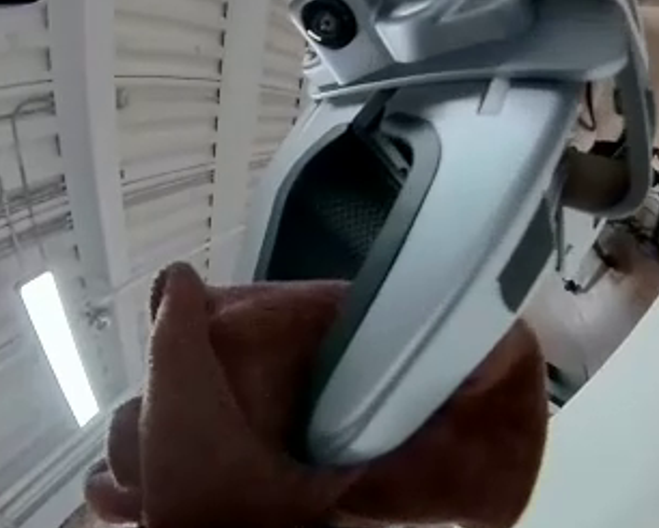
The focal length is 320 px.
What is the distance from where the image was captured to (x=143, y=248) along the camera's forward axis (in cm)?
255.6

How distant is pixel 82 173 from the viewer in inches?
63.69

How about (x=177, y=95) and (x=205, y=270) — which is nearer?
(x=177, y=95)

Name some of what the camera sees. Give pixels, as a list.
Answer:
- cloth (261, 432)

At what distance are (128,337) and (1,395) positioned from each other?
1.06m

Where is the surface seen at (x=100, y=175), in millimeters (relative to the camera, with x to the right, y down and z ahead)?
(-1250, -596, 1640)

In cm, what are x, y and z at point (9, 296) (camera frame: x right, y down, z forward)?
(-190.8, 5.0, 141.2)

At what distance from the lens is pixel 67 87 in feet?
4.70

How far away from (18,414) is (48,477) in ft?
1.82

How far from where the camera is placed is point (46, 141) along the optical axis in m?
1.51

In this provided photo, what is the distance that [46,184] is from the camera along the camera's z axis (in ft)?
5.14

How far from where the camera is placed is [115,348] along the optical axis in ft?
7.09

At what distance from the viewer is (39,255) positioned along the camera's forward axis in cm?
159.1

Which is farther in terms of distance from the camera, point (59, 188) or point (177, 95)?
point (177, 95)

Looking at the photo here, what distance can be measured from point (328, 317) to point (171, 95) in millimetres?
2881

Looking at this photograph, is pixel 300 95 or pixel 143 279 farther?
pixel 300 95

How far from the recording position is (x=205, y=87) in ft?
8.84

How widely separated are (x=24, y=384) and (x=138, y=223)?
1.57 m
